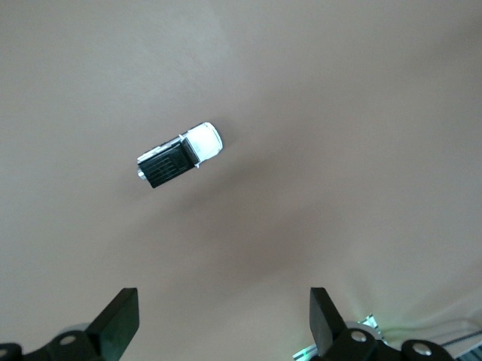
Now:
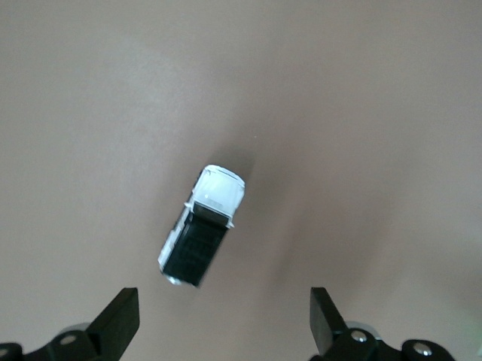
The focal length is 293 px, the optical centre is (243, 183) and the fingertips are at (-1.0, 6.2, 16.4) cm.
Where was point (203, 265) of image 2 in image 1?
[165, 178]
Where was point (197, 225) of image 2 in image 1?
[178, 151]
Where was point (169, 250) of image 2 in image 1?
[151, 155]
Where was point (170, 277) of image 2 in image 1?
[141, 171]
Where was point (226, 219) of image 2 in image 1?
[197, 160]
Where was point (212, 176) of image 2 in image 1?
[206, 130]
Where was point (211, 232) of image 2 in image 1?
[184, 161]
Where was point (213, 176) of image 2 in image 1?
[206, 130]
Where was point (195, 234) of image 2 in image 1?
[173, 156]
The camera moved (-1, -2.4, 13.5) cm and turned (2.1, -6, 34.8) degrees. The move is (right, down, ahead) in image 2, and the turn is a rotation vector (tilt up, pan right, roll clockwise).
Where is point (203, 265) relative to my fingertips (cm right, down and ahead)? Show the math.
In image 1: (165, 178)
Lens distortion: small
Without the rotation = (165, 178) rotated by (-2.1, 6, -34.8) degrees = (209, 224)
Disparity in y = 224 - 265 = -41 px
Pixels from centre = 224 - 183 = 41 px
Depth = (focal length · move down - pixels from centre · move ahead) / disparity = (293 · (-2.4) - 41 · 13.5) / (-41) = (-703.2 - 553.5) / (-41) = -1256.7 / (-41) = 30.7 cm
Right of the camera = (x - centre x) · depth / focal length = (203 - 243) · 30.7 / 293 = -4.2 cm
Down from the camera = (y - centre y) · depth / focal length = (265 - 183) · 30.7 / 293 = 8.6 cm
From the fingertips = (right, down, depth) - fingertips = (-4.2, 8.6, 30.7) - (-1.0, 6.2, 16.4) = (-3.2, 2.4, 14.3) cm
Between the fingers? no
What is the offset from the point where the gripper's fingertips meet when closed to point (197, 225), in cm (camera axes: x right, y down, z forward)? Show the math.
In image 1: (178, 151)
Lens distortion: small
Without the rotation = (178, 151) rotated by (-2.1, 6, -34.8) degrees = (205, 195)
Disparity in y = 195 - 225 = -30 px
Pixels from centre = 195 - 183 = 12 px
Depth = (focal length · move down - pixels from centre · move ahead) / disparity = (293 · (-2.4) - 12 · 13.5) / (-30) = (-703.2 - 162) / (-30) = -865.2 / (-30) = 28.8 cm
Right of the camera = (x - centre x) · depth / focal length = (197 - 243) · 28.8 / 293 = -4.5 cm
Down from the camera = (y - centre y) · depth / focal length = (225 - 183) · 28.8 / 293 = 4.1 cm
From the fingertips = (right, down, depth) - fingertips = (-4.5, 4.1, 28.8) - (-1.0, 6.2, 16.4) = (-3.5, -2.1, 12.4) cm
Between the fingers? no
